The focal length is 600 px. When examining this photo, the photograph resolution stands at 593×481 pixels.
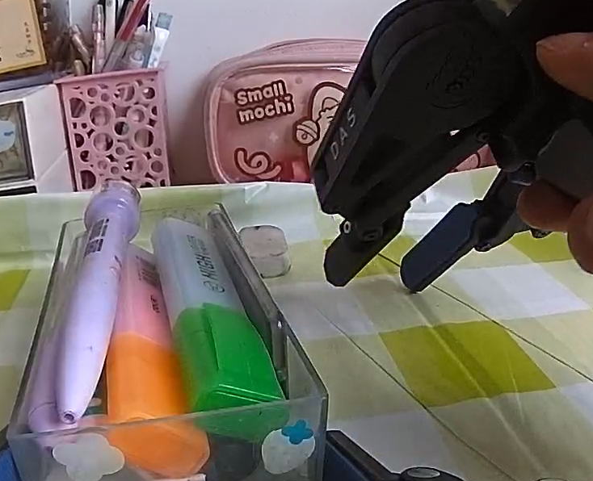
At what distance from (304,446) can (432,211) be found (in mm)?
265

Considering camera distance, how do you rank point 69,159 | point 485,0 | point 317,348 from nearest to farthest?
point 485,0 < point 317,348 < point 69,159

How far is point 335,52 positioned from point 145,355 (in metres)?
0.30

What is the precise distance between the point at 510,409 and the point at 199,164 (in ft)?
1.10

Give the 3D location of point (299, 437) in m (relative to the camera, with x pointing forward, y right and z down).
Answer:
(0.128, 0.001, 0.043)

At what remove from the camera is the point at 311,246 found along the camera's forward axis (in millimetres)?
339

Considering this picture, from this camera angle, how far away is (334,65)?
0.39 meters

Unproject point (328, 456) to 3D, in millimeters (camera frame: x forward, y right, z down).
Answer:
(130, 8, 48)

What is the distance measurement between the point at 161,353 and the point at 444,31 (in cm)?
11.1

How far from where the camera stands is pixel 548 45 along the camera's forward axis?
0.435 feet

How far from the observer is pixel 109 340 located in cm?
14.9

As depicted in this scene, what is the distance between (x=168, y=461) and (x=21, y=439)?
0.03m

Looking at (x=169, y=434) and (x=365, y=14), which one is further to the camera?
(x=365, y=14)

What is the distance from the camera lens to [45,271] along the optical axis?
1.038 ft

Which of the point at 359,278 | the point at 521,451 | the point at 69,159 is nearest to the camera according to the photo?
the point at 521,451

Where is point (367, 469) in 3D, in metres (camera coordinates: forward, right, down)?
(0.112, 0.015, 0.044)

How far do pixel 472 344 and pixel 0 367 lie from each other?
0.631 ft

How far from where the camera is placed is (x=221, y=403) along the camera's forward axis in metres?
0.13

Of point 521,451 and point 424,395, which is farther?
point 424,395

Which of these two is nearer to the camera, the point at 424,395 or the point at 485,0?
the point at 485,0

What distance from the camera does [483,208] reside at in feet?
0.78

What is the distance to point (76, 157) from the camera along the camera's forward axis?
401 mm

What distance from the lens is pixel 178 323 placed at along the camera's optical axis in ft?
0.52
